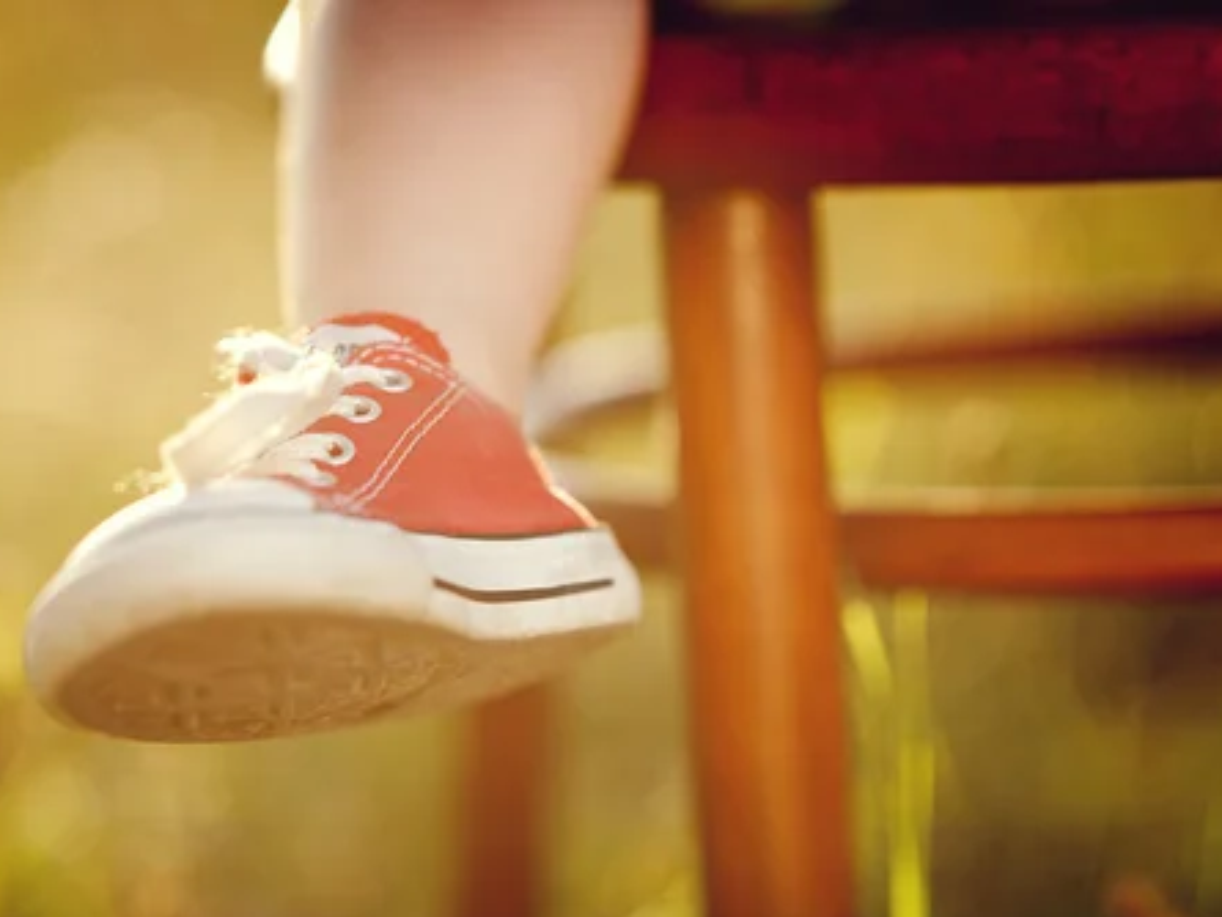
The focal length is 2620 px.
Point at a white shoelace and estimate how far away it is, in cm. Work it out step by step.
Pixel: (281, 407)
Edges: (152, 476), (399, 339)
Size in the image = sqrt((399 - 152)**2 + (476 - 339)**2) = 282 px
Real size ~ 5.9 cm
Depth = focal length * real size / size in the image = 2620 * 5.9 / 282 = 54.8 cm
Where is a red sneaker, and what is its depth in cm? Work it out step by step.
Pixel: (328, 553)
Edges: (26, 641), (569, 498)
Size in the image = sqrt((569 - 26)**2 + (641 - 498)**2) = 562 px
Real size ~ 11.5 cm
Depth = focal length * real size / size in the image = 2620 * 11.5 / 562 = 53.6 cm
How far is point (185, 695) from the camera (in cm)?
52.8
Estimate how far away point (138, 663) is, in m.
0.514
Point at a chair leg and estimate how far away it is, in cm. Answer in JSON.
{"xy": [501, 857], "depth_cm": 83.7}
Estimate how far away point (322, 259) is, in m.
0.588
